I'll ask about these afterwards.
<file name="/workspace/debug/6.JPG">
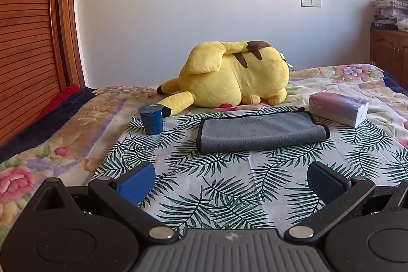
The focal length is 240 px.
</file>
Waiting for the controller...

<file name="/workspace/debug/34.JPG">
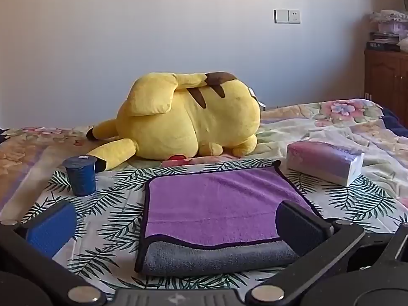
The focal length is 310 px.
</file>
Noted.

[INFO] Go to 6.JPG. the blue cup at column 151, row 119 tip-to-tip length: 79 mm
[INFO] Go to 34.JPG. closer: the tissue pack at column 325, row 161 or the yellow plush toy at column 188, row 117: the tissue pack
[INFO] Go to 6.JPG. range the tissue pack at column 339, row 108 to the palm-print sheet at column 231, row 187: 365 mm
